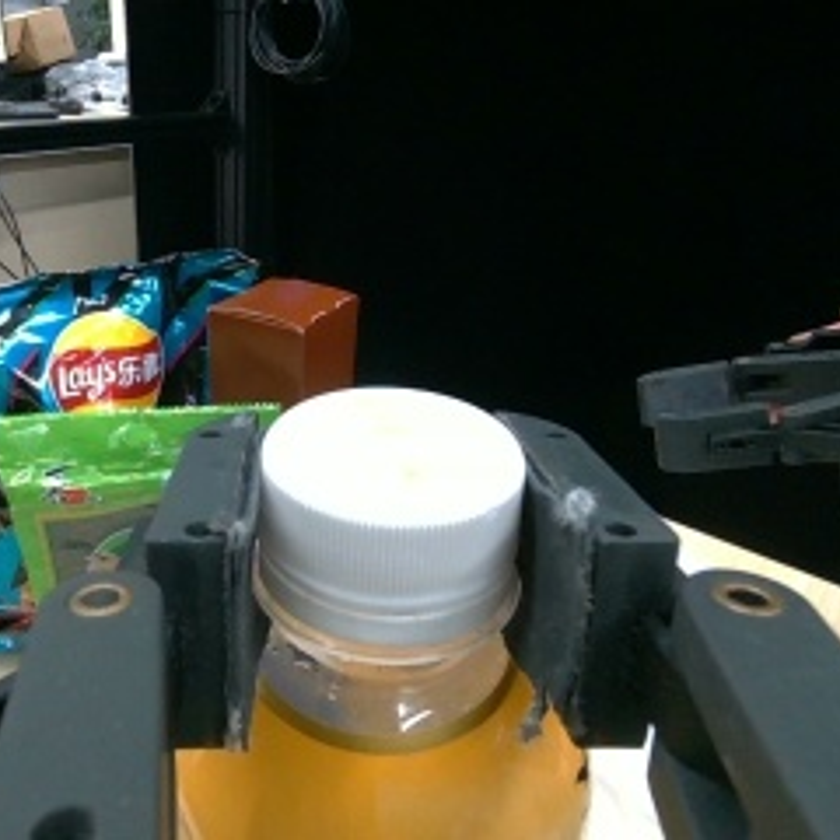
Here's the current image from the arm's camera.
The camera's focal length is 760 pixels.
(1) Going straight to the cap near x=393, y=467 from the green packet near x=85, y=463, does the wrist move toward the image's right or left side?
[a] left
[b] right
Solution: [b] right
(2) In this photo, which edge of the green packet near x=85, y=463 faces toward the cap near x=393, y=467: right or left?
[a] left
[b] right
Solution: [b] right
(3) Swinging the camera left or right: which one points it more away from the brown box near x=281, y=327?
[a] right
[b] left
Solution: [a] right
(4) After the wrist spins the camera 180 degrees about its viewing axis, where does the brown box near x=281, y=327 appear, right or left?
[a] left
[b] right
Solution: [b] right
